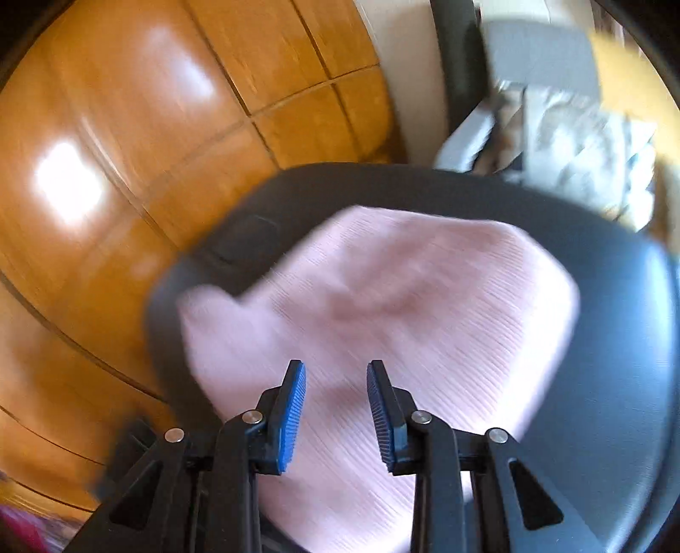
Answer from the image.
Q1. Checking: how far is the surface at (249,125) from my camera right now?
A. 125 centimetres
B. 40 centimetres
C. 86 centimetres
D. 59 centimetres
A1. D

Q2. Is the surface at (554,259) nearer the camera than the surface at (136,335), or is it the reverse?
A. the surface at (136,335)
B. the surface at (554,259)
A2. B

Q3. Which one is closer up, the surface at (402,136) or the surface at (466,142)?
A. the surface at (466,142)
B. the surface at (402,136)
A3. A

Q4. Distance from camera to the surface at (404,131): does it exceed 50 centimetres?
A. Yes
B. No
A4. A

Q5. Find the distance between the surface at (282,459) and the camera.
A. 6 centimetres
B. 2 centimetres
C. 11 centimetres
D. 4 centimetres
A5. A

